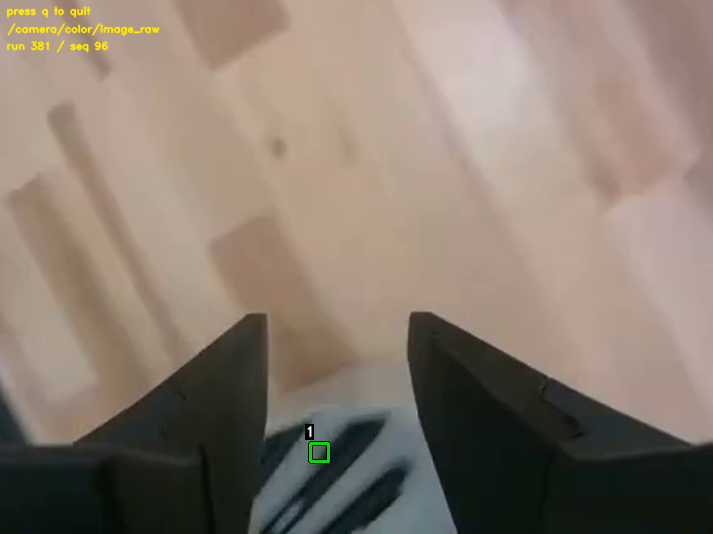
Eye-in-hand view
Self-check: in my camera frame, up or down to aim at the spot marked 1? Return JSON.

{"answer": "down"}

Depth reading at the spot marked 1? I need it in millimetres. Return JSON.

{"answer_mm": 271}

